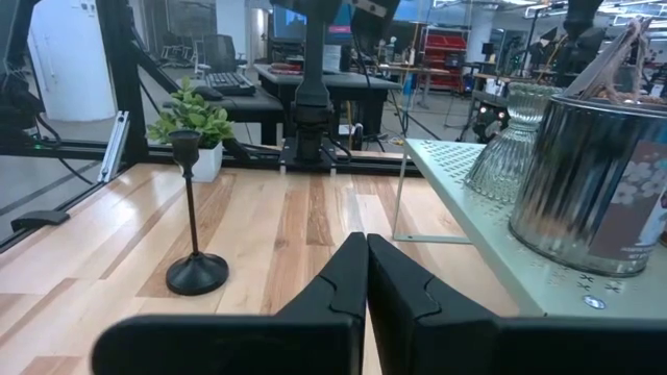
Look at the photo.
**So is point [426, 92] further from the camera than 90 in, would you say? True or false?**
true

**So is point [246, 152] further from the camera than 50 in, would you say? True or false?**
false

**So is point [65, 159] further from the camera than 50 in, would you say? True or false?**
false

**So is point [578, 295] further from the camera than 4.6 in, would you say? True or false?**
true

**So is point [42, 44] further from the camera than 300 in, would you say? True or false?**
false

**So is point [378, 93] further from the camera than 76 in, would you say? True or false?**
false

